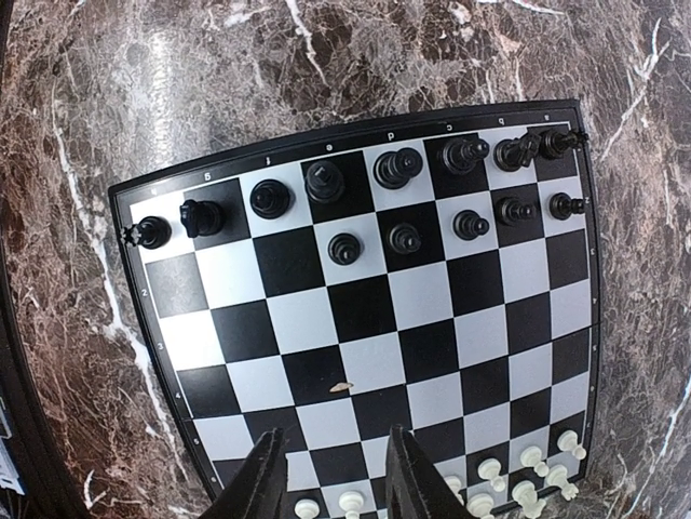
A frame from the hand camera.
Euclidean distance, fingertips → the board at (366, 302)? 10 centimetres
